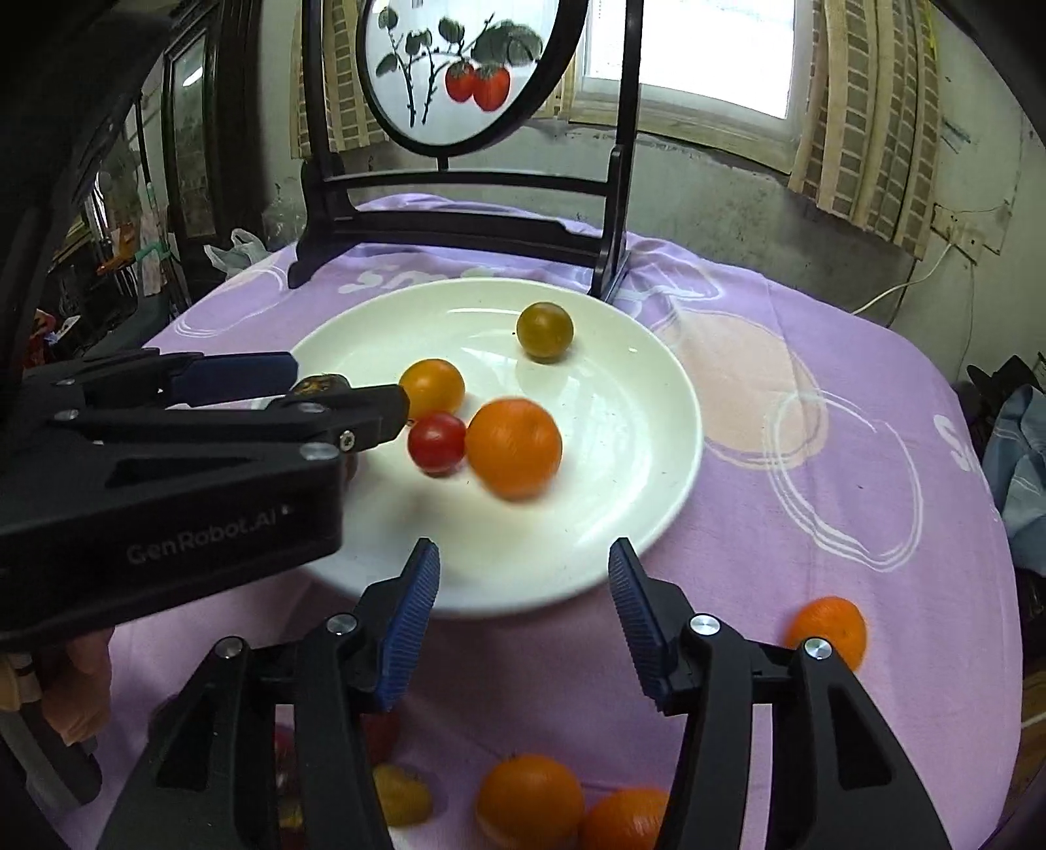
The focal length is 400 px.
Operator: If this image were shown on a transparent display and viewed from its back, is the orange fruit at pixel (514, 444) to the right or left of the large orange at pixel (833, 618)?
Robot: Right.
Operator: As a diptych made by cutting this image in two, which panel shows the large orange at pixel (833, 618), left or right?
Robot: Right.
